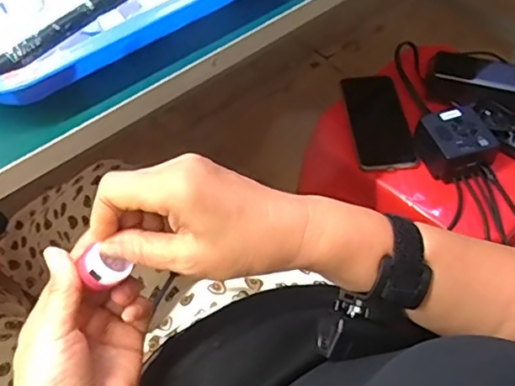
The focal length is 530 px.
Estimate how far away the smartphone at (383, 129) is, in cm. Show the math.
Edges: (368, 76), (390, 170)
Actual size across the line of sight ≈ 12.5 cm
Apparent size = sqrt((390 - 368)^2 + (170 - 76)^2) = 97 px
Distance from the camera = focal length * actual size / apparent size = 530 * 12.5 / 97 = 68.3 cm
